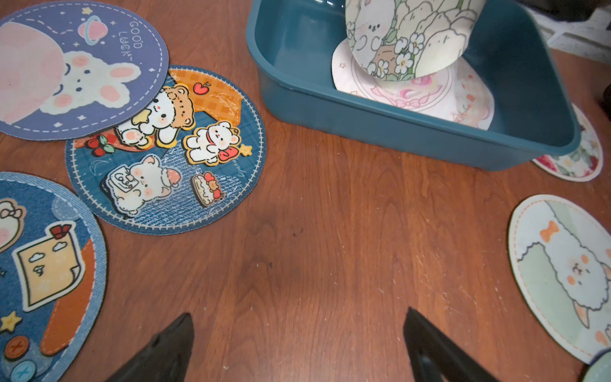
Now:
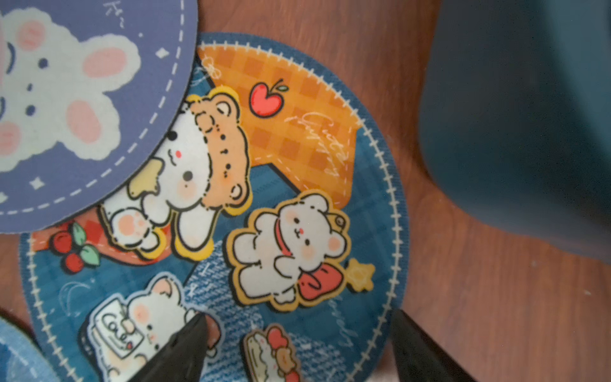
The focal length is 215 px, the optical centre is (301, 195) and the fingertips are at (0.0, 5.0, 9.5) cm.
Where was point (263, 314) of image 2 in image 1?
[202, 167]
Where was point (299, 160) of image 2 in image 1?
[216, 109]
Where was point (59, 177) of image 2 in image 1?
[94, 114]
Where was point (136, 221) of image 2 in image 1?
[136, 133]
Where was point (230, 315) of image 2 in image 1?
[185, 169]
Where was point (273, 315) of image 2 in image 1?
[206, 168]
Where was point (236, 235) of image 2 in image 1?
[188, 137]
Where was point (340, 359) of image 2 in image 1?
[239, 182]
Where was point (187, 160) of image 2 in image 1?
[163, 109]
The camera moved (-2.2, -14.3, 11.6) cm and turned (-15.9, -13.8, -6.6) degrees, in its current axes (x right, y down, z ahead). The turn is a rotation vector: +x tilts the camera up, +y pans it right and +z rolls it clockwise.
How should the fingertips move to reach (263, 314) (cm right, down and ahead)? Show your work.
In image 1: (202, 167)
Lens distortion: small
Without the rotation = (202, 167) rotated by (15.9, 13.8, 6.6) degrees = (262, 98)
Shift in y = 98 − 314 = -216 px
Pixels from centre = 98 − 195 = -97 px
Depth = (focal length × move down − pixels from centre × move ahead) / shift = (215 × (-14.3) − (-97) × 11.6) / (-216) = (-3074.5 − (-1125.2)) / (-216) = -1949.3 / (-216) = 9.0 cm
Right of the camera ≈ -1.6 cm
Down from the camera ≈ 4.7 cm
Offset = (right, down, depth) − fingertips = (-1.6, 4.7, 9.0) − (0.0, 5.0, 9.5) = (-1.6, -0.3, -0.5) cm
Between the fingers? yes
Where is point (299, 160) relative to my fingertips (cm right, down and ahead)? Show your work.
In image 1: (216, 109)
Lens distortion: small, but non-square pixels can throw off triangulation
Estimated depth ≈ 9.9 cm
Right of the camera = (x − centre x) × depth / focal length = (299 − 301) × 9.9 / 215 = -0.1 cm
Down from the camera = (y − centre y) × depth / focal length = (160 − 195) × 9.9 / 215 = -1.6 cm
Offset = (right, down, depth) − fingertips = (-0.1, -1.6, 9.9) − (0.0, 5.0, 9.5) = (-0.1, -6.6, 0.4) cm
Between the fingers? no
